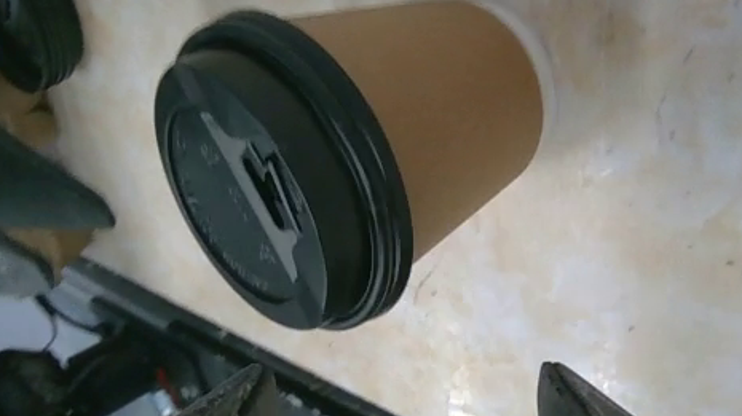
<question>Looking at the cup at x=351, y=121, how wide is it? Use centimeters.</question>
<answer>8.1</answer>
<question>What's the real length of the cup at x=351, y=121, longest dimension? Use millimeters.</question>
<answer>114</answer>
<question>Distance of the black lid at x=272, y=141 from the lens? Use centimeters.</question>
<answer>15.4</answer>
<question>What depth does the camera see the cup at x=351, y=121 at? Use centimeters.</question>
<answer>15.7</answer>
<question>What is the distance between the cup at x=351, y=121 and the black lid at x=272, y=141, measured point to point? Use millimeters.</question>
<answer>18</answer>
